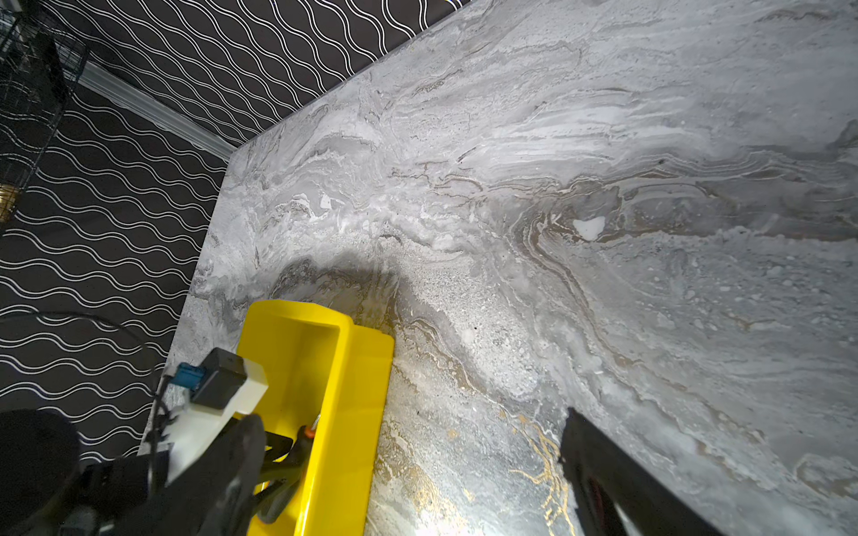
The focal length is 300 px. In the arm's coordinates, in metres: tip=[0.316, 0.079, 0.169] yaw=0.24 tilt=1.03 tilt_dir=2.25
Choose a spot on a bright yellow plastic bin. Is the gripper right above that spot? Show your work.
Bright yellow plastic bin: pixel (314, 386)
Where the gripper would land: (540, 415)
Gap right in the image ≈ -0.249 m
Gap up in the image ≈ 0.027 m
Image right, in the arm's axes = (cos(yaw), sin(yaw)) = (cos(0.24), sin(0.24)) = (0.971, 0.238)
Image up, in the arm's axes = (-sin(yaw), cos(yaw)) = (-0.238, 0.971)
Move = gap right × image right + gap up × image up = -0.249 × (0.971, 0.238) + 0.027 × (-0.238, 0.971) = (-0.248, -0.033) m
Target = tip + move = (0.316, 0.079) + (-0.248, -0.033) = (0.068, 0.046) m
Distance to move = √((-0.248)² + (-0.033)²) = 0.250 m
Lined up (within 0.02 m)? 0.250 ≥ 0.02, so no
